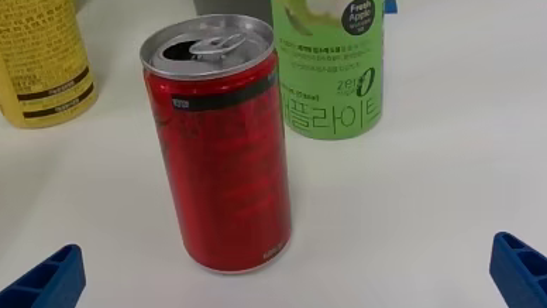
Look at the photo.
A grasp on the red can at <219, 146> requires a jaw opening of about 2.0 in.
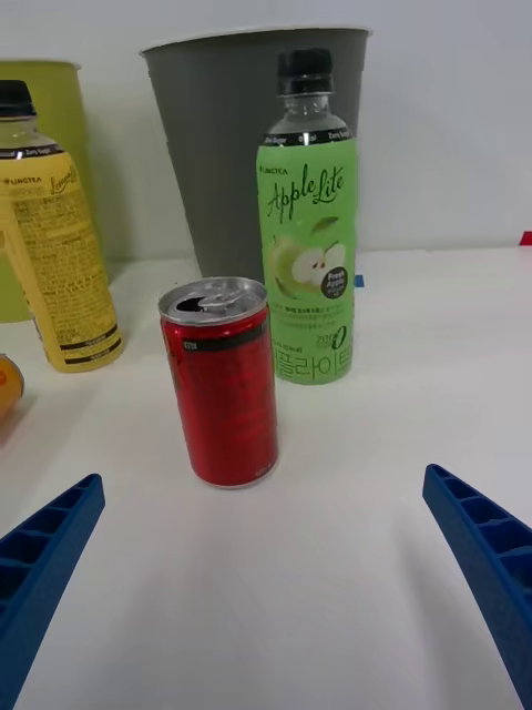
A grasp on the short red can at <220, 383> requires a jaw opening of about 1.9 in.
